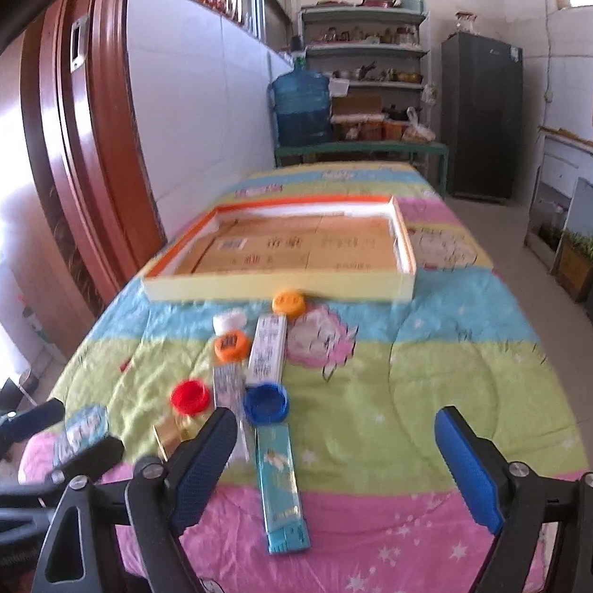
Which one is more in the foreground, the white cap near (228, 321) or the red cap near (190, 397)? red cap
Quick check: width of the blue cap near (265, 403) (cm)? Round it. 3
How far does the camera sit from the white carton (cm)? Round it. 22
